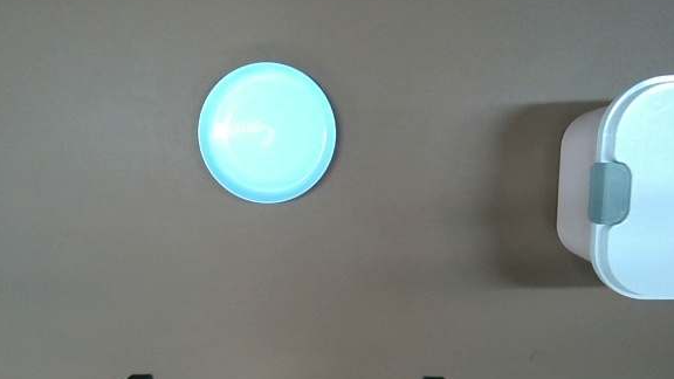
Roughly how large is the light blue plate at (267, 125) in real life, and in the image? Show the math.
Physical span: about 18.5 cm
Edges: (217, 83), (316, 182)
Span in pixels = sqrt((316 - 217)^2 + (182 - 83)^2) = 140 px
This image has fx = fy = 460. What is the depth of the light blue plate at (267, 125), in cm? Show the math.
Distance = focal length * physical span / span in pixels = 460 * 18.5 / 140 = 60.8 cm
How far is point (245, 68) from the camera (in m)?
0.598
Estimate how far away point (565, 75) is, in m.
0.605
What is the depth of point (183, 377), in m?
0.685
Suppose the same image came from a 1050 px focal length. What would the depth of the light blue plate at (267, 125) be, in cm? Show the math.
Distance = focal length * physical span / span in pixels = 1050 * 18.5 / 140 = 138.8 cm
